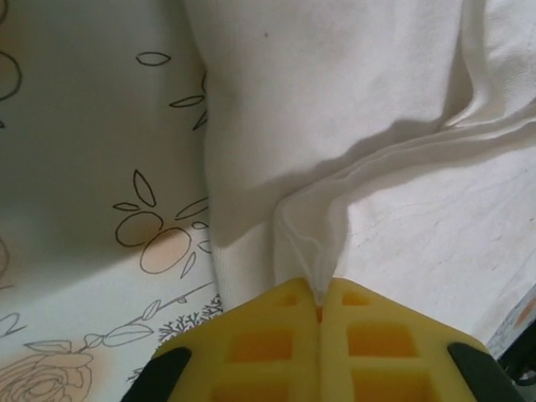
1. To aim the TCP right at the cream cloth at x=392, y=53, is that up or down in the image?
up
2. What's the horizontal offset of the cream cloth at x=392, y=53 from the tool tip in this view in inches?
right by 0.7 inches
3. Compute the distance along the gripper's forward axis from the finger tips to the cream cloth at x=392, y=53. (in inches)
1.4 inches
